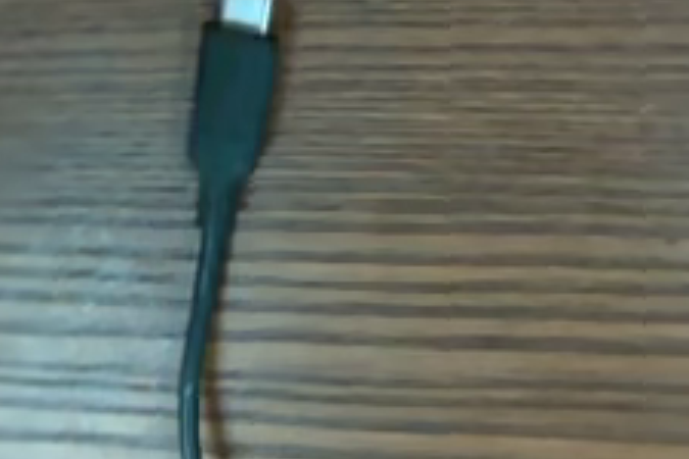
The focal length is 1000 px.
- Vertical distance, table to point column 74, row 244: 0.0 inches
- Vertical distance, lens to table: 6.0 inches
